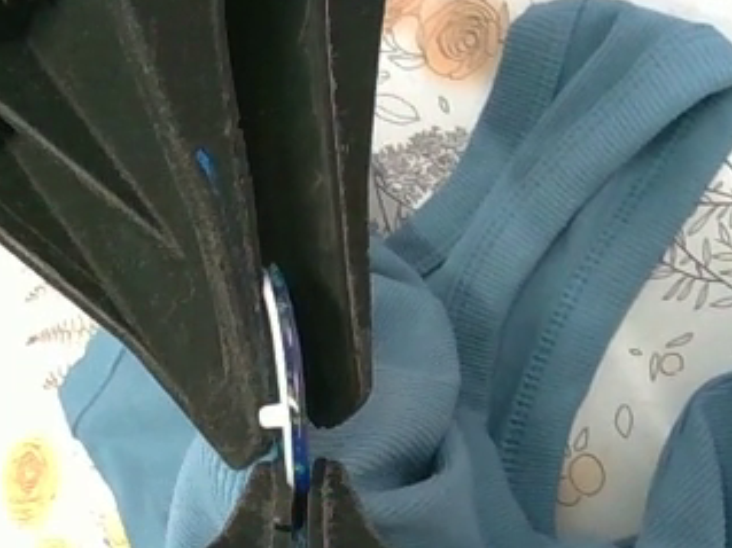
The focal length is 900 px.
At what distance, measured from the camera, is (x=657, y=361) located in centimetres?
24.7

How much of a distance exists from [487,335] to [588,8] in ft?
0.30

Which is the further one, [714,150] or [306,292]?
[714,150]

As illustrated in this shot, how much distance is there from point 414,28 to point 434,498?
17.0cm

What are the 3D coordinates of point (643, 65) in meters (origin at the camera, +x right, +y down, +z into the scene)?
(0.071, -0.053, 0.241)

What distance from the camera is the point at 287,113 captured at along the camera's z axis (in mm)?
142

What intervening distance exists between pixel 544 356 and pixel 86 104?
0.515ft

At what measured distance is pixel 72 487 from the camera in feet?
1.13

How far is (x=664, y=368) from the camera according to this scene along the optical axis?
0.24 metres

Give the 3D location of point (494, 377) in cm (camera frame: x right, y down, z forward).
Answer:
(3.7, 3.0, 26.0)

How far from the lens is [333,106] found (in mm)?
140

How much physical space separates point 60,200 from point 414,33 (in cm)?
17.9

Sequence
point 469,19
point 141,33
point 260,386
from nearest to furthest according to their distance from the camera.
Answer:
point 141,33 → point 260,386 → point 469,19

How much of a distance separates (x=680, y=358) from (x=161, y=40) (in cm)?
17.5

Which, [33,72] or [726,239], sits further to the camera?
[726,239]

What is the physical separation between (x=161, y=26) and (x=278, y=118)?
0.03m

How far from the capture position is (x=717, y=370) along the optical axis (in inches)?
9.40

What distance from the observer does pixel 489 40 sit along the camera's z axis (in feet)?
0.96

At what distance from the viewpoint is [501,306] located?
25.6cm

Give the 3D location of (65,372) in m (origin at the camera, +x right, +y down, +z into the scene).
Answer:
(-0.122, 0.040, 0.358)

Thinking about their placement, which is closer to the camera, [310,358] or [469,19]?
[310,358]

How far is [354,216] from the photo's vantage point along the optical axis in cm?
14.5

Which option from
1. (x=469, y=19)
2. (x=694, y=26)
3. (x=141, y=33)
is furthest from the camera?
(x=469, y=19)
